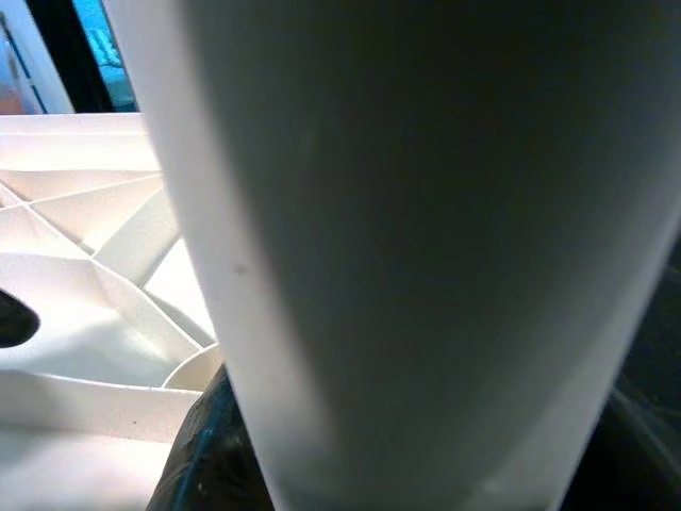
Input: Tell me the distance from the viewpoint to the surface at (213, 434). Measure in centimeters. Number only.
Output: 6.0
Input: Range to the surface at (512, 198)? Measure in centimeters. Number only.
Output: 4.5
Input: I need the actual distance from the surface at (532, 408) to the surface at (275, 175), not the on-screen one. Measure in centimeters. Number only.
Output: 4.7
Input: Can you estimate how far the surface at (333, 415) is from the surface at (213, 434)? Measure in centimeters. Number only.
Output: 1.7
